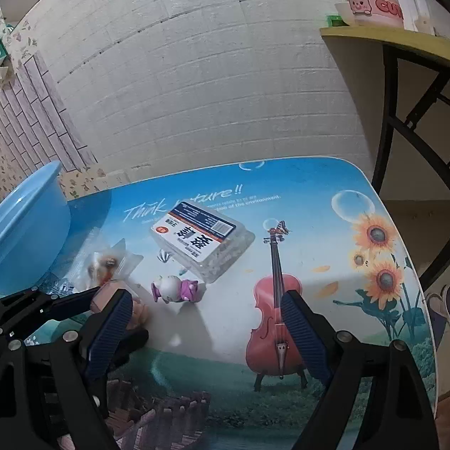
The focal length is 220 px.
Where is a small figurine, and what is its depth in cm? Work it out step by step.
Position in the image: (170, 288)
Endpoints: (151, 289), (197, 289)
Span in the image = 197 - 151 = 46 px
Real span ≈ 3.5 cm
Distance = focal length · real span / span in the image = 220 · 3.5 / 46 = 16.7 cm
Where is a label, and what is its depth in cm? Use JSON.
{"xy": [191, 229], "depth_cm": 18.3}
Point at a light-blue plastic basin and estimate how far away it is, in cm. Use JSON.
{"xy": [20, 240], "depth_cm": 18.2}
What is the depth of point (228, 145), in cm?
69.3
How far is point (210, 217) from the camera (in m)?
0.188
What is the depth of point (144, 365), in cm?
13.5
